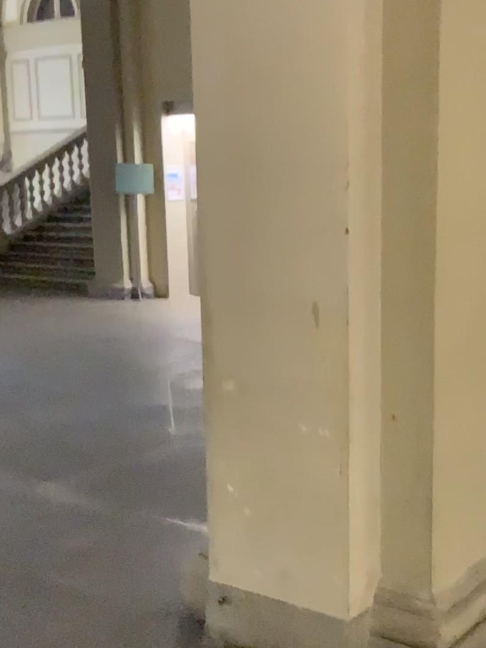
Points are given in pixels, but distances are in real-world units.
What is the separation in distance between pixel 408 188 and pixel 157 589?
72.3 inches

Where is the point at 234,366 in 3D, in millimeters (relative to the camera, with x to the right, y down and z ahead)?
(-24, 133, 3069)

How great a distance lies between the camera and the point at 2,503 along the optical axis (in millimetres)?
4744

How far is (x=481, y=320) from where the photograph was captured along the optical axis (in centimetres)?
304

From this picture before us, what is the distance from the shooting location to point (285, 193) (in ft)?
9.42

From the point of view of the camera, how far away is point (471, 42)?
2893 millimetres

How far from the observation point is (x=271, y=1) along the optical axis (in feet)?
9.25

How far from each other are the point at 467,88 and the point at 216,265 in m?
0.93

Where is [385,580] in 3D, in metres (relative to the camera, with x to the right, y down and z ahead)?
(0.45, 0.81, 3.03)

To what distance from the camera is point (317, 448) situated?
2.89 meters

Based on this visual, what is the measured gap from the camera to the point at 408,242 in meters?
2.88

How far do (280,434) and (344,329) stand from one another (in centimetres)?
41

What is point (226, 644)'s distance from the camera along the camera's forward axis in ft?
10.6

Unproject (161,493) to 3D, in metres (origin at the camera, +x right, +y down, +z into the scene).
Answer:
(-0.40, 0.84, 4.85)

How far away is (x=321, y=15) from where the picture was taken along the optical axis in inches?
107
